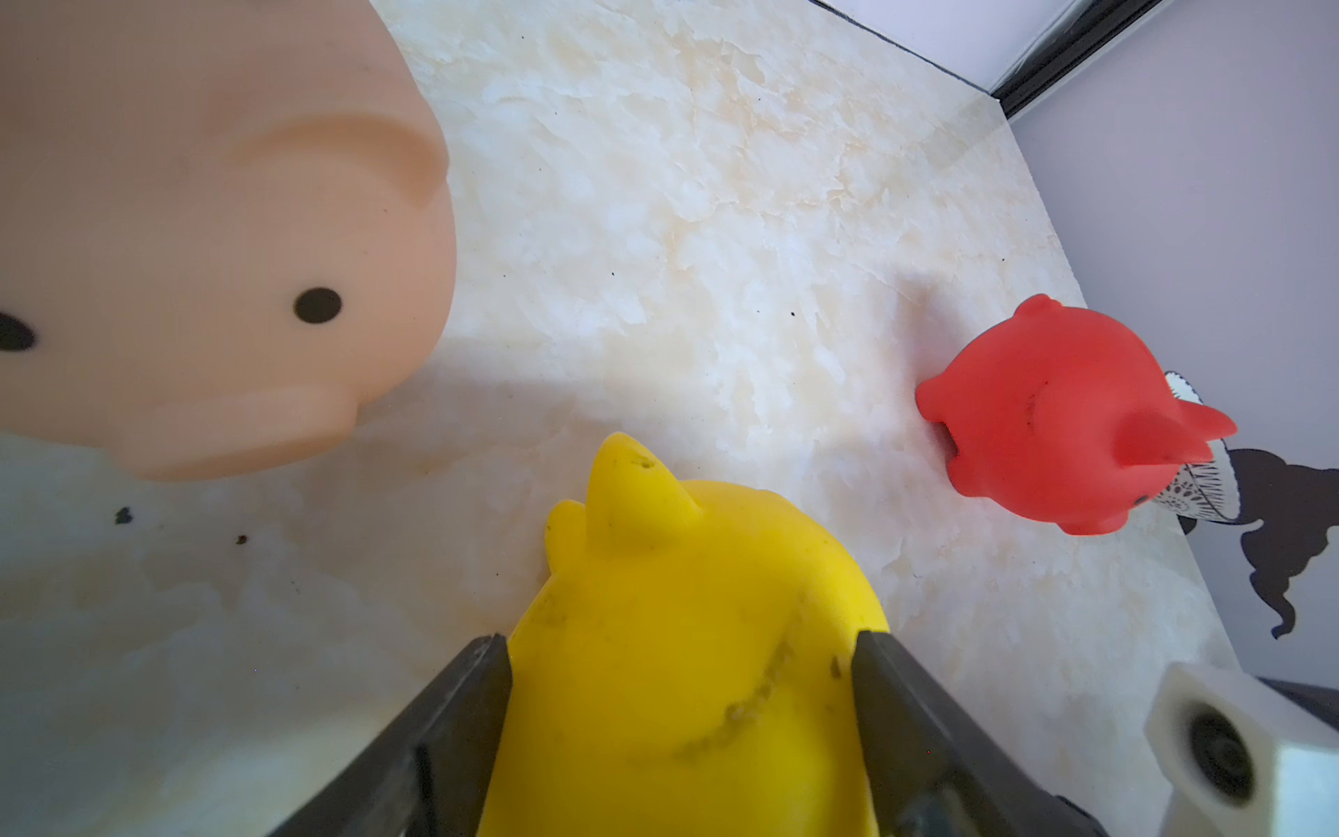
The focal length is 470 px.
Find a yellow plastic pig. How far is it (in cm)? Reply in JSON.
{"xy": [681, 727], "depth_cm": 8.1}
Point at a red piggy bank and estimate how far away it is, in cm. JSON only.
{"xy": [1057, 408], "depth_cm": 23.6}
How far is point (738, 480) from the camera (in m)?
0.219
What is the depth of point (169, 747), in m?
0.114
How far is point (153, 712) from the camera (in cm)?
11.4
